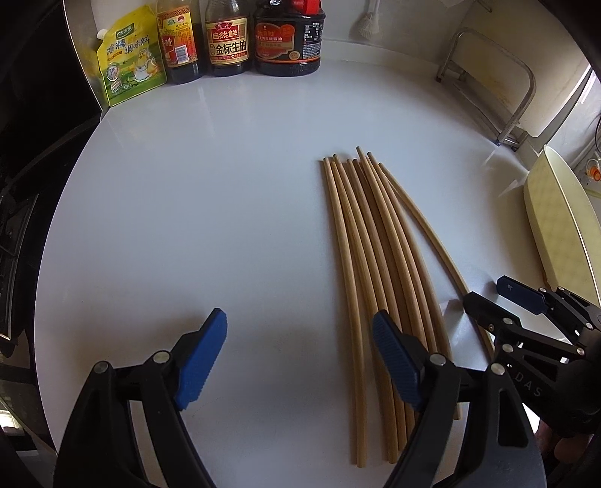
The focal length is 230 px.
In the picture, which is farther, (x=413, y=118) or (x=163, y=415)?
(x=413, y=118)

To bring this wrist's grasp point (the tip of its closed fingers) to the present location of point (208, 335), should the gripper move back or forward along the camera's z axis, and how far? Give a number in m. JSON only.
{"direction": "back", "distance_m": 0.038}

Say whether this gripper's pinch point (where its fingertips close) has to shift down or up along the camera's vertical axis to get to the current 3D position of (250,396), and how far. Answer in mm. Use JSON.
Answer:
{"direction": "down", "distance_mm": 52}

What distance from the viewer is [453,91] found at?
0.309m

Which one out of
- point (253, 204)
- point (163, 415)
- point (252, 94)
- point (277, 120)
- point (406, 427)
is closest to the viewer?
point (163, 415)

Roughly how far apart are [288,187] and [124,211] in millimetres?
150

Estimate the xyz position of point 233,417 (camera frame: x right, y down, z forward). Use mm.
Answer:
(-40, 101, 109)

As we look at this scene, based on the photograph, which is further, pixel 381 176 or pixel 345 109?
pixel 345 109

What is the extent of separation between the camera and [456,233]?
0.560 ft

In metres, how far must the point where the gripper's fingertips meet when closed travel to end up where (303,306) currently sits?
0.010

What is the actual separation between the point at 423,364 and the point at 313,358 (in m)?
0.072

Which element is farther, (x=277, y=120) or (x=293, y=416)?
(x=277, y=120)

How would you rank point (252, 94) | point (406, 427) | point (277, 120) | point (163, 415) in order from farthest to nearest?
point (252, 94) → point (277, 120) → point (406, 427) → point (163, 415)

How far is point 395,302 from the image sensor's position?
0.139 meters

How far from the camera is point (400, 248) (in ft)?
0.495

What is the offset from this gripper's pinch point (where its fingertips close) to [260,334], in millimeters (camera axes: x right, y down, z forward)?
(-23, 16, 2)

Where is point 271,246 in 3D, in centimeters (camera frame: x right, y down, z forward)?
(-1.9, -0.4, 15.5)

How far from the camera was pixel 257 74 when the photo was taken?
0.869 ft

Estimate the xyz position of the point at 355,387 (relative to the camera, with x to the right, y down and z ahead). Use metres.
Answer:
(0.034, 0.084, 0.121)

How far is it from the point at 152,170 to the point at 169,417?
0.212 m

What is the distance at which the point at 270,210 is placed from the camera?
0.167 m

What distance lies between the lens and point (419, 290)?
14.4cm

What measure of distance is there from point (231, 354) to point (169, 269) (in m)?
0.073

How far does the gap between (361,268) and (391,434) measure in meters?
0.118

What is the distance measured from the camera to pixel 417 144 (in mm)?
215

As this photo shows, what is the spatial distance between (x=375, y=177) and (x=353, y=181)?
0.068ft

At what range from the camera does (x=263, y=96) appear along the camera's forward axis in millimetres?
235
